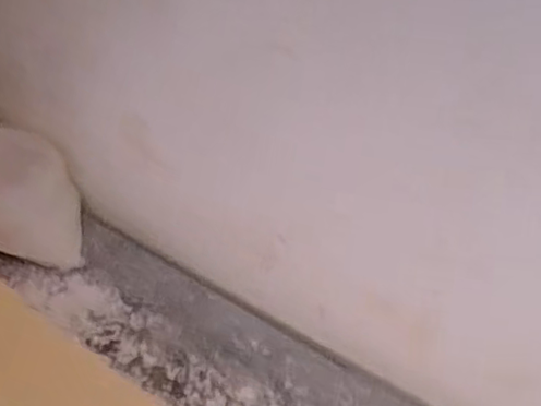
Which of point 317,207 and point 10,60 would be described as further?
point 10,60

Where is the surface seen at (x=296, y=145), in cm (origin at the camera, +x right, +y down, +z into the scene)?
(1.7, -3.8, 47.6)

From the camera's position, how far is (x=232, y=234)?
564mm

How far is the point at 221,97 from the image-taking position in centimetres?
48.1

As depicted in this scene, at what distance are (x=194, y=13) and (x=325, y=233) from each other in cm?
17.7

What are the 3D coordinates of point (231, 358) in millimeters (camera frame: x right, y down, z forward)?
(-31, 124, 577)

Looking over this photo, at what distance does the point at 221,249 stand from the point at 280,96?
0.574 ft

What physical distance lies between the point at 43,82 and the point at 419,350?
0.36m

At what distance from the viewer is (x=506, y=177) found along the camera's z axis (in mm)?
405

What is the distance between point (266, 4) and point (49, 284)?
34.3 cm

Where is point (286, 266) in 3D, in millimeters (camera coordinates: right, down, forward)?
(12, 49, 555)

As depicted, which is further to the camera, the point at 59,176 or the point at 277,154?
the point at 59,176

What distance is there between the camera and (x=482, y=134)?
0.39m

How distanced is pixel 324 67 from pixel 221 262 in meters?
0.24

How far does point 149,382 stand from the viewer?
55.6 centimetres

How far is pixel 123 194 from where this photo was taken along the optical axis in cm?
60.4

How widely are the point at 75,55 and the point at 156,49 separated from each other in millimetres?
84

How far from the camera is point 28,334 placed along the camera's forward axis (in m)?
0.54

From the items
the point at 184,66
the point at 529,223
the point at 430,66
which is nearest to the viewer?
the point at 430,66

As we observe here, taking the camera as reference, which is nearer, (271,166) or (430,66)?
(430,66)

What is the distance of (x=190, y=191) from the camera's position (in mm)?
558

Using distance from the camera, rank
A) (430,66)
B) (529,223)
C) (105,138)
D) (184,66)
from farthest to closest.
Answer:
(105,138), (184,66), (529,223), (430,66)

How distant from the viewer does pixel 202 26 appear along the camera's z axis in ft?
1.45
